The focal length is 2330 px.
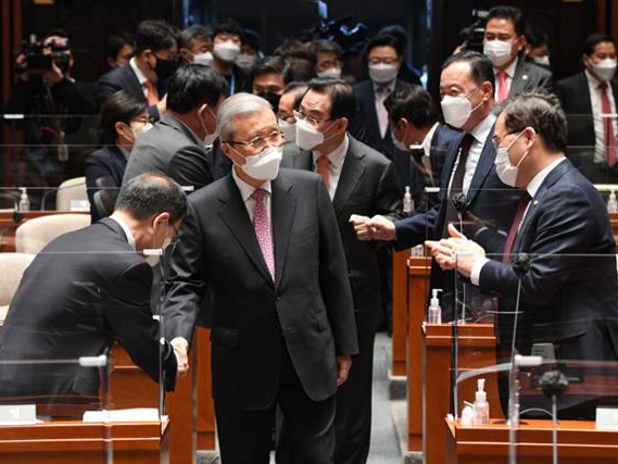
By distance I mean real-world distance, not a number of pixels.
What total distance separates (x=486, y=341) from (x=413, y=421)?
3757 millimetres

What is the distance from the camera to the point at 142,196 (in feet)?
22.5

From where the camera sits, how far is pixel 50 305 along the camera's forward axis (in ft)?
20.5

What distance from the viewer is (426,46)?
19209mm

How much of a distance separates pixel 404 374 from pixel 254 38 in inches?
239

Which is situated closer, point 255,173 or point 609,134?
point 255,173

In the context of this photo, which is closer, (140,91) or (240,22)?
(140,91)

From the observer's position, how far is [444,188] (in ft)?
28.1

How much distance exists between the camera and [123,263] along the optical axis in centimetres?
619

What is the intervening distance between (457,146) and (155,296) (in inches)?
107

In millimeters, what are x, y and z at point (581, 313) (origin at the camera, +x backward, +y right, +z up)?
(-6116, 715, -214)

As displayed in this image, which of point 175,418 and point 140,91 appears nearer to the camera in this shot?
point 175,418

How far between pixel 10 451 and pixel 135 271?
2.19 feet

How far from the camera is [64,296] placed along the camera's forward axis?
244 inches

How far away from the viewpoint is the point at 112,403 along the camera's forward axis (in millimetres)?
6028

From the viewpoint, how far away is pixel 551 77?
1270cm

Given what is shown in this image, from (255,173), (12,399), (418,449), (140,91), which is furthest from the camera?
(140,91)

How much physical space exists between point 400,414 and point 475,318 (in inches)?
190

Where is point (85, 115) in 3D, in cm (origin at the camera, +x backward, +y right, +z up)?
(-1427, -137, 71)

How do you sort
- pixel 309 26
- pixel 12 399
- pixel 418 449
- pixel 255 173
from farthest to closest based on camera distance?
pixel 309 26, pixel 418 449, pixel 255 173, pixel 12 399

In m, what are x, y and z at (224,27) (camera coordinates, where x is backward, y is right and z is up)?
(-15.16, -0.55, 1.33)

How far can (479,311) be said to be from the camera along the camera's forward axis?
6377mm

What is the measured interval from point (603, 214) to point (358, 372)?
8.37ft
